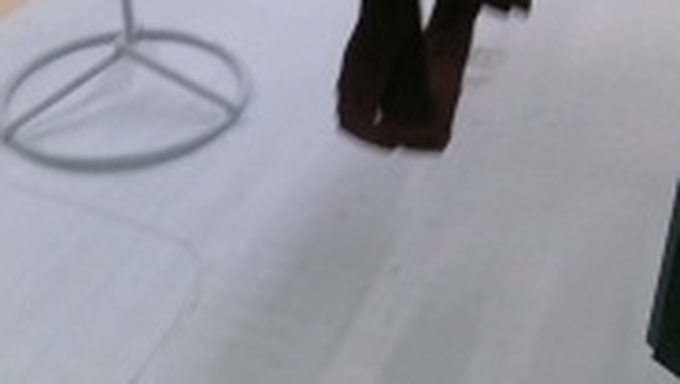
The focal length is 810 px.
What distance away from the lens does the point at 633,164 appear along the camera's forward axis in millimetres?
384

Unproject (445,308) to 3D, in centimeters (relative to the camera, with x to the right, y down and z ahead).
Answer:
(3.7, 4.2, 31.1)

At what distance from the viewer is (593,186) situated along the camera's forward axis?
0.371 m

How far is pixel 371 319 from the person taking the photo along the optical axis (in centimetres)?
30.5

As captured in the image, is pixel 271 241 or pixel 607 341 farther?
pixel 271 241

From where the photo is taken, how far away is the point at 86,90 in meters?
0.428

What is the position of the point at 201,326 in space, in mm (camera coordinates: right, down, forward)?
(-52, 50, 299)

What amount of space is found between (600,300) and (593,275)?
13 mm

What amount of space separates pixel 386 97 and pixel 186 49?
26.0cm

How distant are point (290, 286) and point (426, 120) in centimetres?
10.9

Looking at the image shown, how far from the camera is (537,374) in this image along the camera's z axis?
289mm

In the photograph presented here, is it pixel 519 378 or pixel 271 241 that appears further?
pixel 271 241

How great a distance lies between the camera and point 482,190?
14.40 inches

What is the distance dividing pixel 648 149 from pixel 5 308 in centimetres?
29.0

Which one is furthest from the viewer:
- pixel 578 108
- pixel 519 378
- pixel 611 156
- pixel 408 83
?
pixel 578 108

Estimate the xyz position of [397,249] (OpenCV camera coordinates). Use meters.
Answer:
(0.021, 0.023, 0.335)

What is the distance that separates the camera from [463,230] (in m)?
0.345

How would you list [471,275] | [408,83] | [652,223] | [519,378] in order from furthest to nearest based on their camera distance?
[652,223] → [471,275] → [519,378] → [408,83]

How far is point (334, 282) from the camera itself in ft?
1.050

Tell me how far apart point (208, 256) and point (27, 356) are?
3.25 inches

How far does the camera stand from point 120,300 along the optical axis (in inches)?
12.09

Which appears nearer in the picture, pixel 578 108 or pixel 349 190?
pixel 349 190

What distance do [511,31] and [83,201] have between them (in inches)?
10.47
